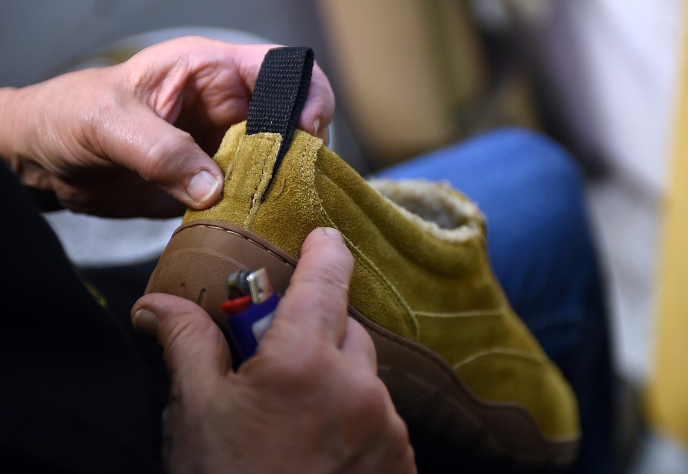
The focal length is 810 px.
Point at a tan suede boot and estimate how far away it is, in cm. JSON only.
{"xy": [391, 295], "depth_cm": 39.1}
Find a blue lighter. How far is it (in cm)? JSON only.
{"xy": [248, 309], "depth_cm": 33.7}
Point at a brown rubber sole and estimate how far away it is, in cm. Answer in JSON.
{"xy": [400, 364], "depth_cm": 39.3}
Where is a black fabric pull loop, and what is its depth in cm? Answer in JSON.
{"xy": [280, 96], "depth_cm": 37.2}
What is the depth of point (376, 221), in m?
0.390
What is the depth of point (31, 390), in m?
0.320
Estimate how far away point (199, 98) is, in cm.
42.5
